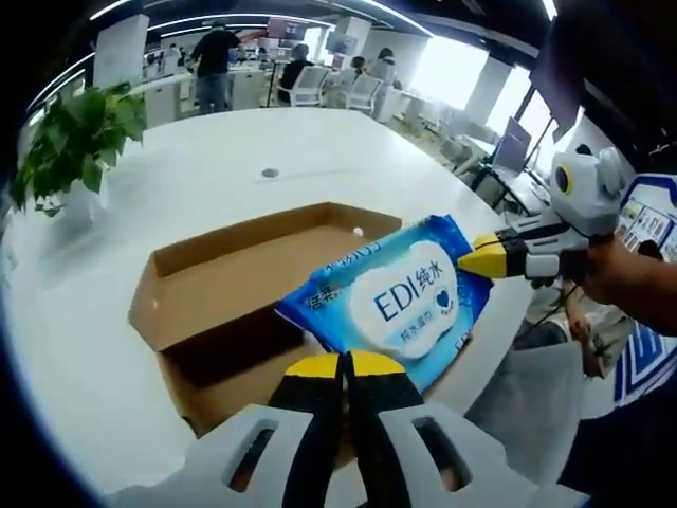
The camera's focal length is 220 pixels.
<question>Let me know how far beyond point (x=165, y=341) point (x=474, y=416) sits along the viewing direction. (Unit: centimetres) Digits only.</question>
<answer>9.7</answer>
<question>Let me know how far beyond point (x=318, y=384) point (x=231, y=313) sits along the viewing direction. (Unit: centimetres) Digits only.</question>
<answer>10.2</answer>
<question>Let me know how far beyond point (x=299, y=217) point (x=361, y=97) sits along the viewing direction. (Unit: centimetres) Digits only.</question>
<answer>217.0</answer>
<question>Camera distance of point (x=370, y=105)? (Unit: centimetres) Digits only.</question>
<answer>271.7</answer>
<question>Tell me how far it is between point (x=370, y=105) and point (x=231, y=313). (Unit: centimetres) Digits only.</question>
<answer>337.2</answer>
